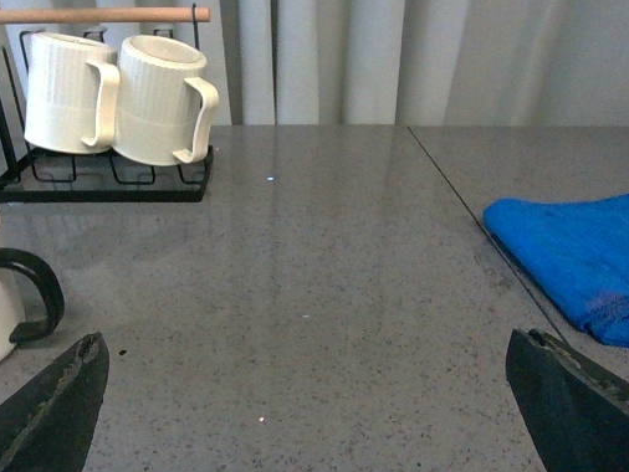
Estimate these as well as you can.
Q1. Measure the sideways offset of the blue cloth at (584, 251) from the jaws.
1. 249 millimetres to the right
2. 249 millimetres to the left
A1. 1

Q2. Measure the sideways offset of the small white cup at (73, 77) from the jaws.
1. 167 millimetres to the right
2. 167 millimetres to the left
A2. 2

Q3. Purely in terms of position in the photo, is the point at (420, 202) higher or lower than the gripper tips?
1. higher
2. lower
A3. 1

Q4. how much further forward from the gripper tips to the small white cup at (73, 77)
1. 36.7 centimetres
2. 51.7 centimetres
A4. 1

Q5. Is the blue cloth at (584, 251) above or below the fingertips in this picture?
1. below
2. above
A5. 2

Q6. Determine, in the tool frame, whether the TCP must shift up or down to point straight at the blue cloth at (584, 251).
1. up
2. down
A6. 2

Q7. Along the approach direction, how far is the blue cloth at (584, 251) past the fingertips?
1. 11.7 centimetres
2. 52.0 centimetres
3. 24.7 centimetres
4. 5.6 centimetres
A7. 3

